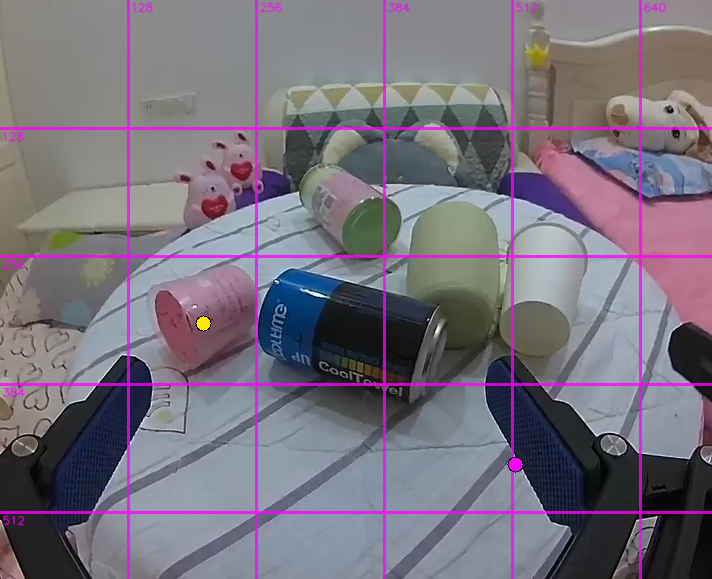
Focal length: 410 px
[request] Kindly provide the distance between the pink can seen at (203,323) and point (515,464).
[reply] Roughly 0.208 m
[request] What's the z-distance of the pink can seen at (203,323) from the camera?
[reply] Roughly 0.249 m
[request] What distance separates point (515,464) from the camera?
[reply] Roughly 0.201 m
